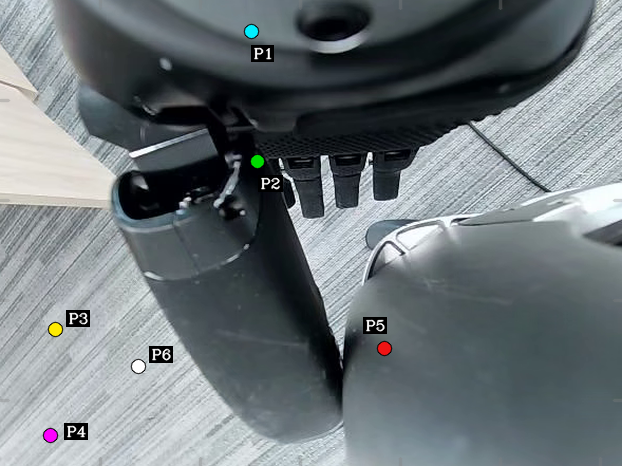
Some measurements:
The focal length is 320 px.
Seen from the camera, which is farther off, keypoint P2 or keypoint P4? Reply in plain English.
Looking at keypoint P2 and keypoint P4, the one further back is keypoint P4.
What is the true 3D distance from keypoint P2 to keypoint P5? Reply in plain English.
Measured in 3D, the distance from keypoint P2 to keypoint P5 is 0.06 meters.
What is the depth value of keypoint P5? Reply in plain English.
Measured from the camera, keypoint P5 is 0.09 meters away.
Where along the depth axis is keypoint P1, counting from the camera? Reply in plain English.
The range from the camera to keypoint P1 is 0.04 meters.
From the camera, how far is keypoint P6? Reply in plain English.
The estimated depth of keypoint P6 from the camera is 0.72 meters.
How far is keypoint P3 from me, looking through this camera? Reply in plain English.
The camera is separated from keypoint P3 by 0.77 meters.
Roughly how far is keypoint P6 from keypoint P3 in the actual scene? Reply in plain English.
Going straight from keypoint P6 to keypoint P3 covers 0.25 meters.
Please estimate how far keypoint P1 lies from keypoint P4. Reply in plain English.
The Euclidean distance from keypoint P1 to keypoint P4 measures 1.14 meters.
